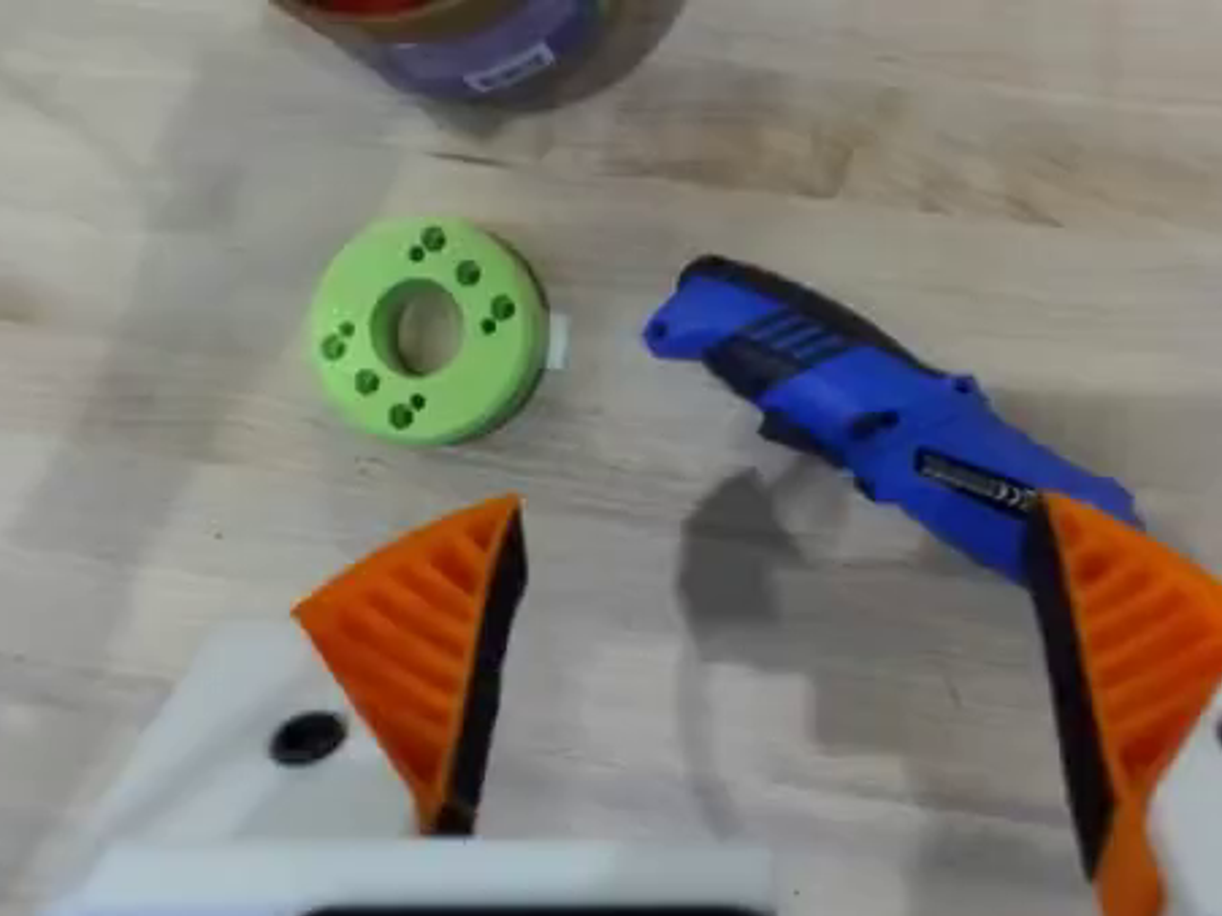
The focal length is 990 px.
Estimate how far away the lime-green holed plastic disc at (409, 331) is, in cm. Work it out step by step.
True size ~ 9.2 cm
Opposite edges: (310, 331), (545, 331)
Size in the image = 545 - 310 = 235 px
Distance = focal length * true size / size in the image = 990 * 9.2 / 235 = 38.8 cm
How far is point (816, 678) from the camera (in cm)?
38.6
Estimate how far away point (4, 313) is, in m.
0.418
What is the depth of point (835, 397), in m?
0.323
